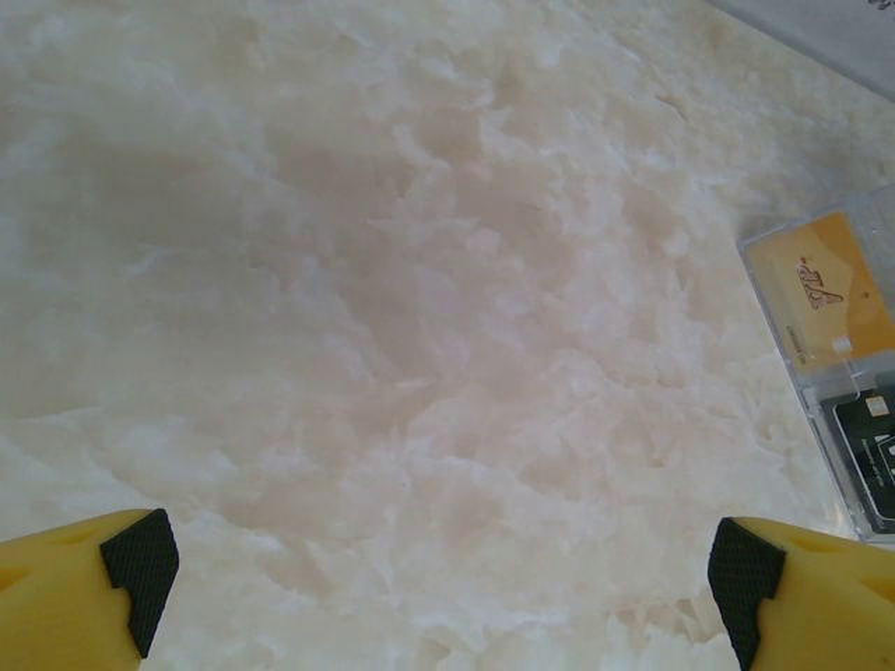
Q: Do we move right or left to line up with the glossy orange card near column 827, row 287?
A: Right
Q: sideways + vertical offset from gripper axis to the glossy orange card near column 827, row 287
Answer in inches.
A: 9.2 in right, 1.7 in down
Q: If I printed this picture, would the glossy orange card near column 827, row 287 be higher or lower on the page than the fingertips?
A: Higher
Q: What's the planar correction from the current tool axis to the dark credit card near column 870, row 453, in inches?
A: 10.1 in right, 5.2 in down
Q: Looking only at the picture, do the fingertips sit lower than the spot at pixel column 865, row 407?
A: Yes
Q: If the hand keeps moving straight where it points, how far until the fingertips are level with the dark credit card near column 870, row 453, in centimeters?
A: 19.6 cm
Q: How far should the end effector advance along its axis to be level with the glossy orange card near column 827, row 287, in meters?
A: 0.242 m
